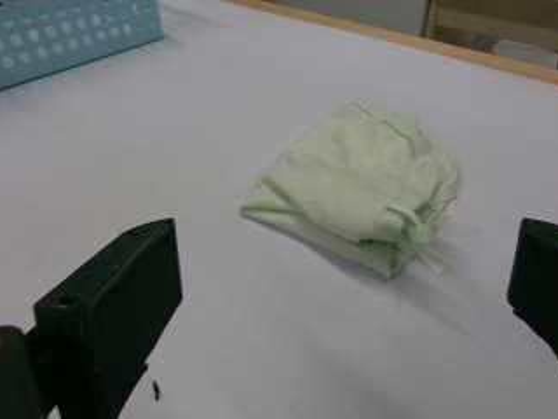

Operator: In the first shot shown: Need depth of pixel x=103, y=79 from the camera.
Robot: Roughly 37.9 centimeters
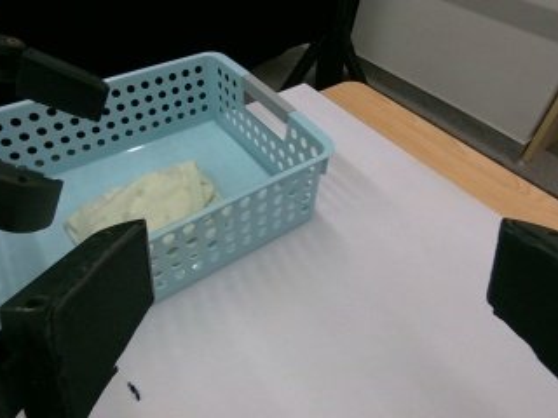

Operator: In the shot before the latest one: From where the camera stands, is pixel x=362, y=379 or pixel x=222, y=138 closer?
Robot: Pixel x=362, y=379
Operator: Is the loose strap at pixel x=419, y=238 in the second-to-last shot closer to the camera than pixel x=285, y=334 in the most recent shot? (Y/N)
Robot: Y
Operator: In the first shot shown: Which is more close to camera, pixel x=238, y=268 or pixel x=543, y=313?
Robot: Pixel x=543, y=313
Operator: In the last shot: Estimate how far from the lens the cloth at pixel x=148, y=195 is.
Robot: Roughly 34.5 centimeters
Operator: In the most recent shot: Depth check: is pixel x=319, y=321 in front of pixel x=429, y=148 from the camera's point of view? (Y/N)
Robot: Y
